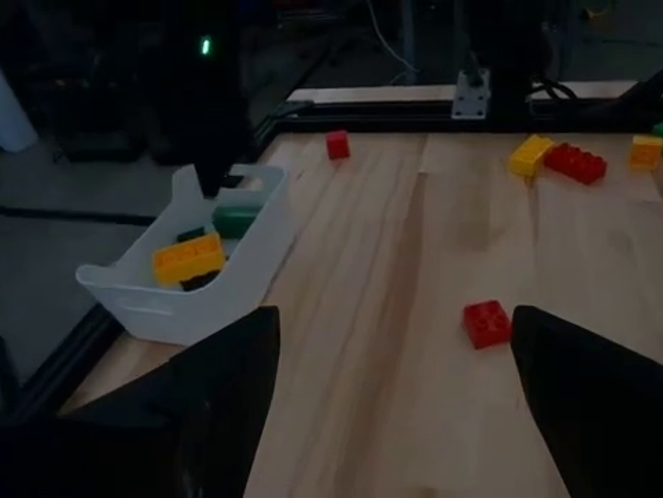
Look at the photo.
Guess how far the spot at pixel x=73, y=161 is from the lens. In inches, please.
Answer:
~116.0 in.
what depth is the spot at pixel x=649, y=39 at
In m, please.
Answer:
~3.059 m.
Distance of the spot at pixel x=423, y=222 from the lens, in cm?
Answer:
~51.0 cm.
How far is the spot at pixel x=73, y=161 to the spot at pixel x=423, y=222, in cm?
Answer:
~303.9 cm.
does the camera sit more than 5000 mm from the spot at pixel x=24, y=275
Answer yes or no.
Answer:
No.
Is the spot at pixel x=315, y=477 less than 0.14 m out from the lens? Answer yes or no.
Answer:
No.
